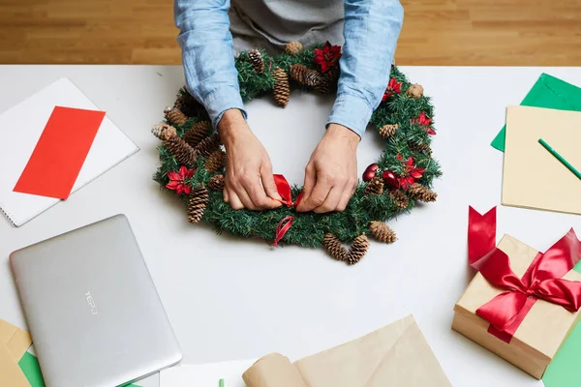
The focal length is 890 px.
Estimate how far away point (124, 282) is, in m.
1.676
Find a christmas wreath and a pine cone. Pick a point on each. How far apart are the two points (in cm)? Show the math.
Christmas wreath: pixel (286, 223), depth ≈ 171.2 cm
Pine cone: pixel (198, 203), depth ≈ 173.7 cm
Offset in the image plane ≈ 17.7 cm
Depth offset = 173.7 - 171.2 = 2.5 cm
Straight-line distance = sqrt(offset in the image plane^2 + depth offset^2) = sqrt(17.7^2 + 2.5^2) = 17.9 cm
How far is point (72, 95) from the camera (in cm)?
195.1
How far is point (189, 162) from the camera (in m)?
1.784
